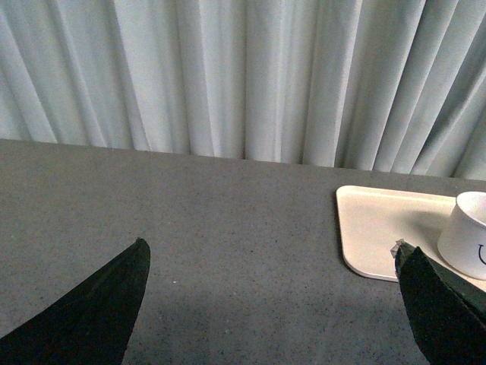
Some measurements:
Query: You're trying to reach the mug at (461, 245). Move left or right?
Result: From what I can see, right.
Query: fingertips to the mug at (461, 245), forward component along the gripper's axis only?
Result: Estimated 9.1 inches.
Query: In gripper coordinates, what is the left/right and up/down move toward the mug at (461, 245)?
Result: The gripper should go 11.2 inches right and 7.9 inches down.
